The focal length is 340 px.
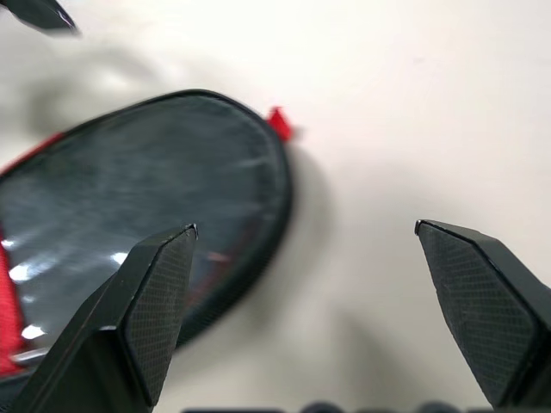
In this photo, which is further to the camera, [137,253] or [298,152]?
[298,152]

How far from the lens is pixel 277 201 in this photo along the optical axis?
0.570 ft

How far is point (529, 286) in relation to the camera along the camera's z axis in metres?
0.064

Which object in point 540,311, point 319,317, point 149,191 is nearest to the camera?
point 540,311

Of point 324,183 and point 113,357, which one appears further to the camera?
point 324,183

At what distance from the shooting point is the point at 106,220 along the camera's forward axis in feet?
0.637

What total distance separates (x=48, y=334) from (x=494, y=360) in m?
0.180

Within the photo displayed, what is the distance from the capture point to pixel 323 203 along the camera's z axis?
0.181 m

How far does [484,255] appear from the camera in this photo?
0.072 meters

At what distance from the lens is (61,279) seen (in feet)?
0.583

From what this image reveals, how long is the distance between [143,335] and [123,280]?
0.45 inches

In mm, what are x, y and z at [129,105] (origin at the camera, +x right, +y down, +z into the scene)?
(-113, -81, 270)

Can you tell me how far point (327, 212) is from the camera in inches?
6.96

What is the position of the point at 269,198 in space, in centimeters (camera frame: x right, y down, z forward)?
(-0.1, -0.4, 17.6)

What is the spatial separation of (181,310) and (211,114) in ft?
0.517

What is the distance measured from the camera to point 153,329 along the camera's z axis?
0.070 meters

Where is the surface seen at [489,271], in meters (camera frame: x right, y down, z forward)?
(0.045, 0.013, 0.069)

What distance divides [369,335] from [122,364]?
95 mm

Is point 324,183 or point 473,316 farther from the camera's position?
point 324,183

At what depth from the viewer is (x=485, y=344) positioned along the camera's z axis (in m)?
0.070

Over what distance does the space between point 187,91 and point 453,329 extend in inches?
8.53

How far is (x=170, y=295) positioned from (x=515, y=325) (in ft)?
0.233

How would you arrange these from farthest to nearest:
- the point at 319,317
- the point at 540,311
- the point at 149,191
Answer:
the point at 149,191 > the point at 319,317 > the point at 540,311
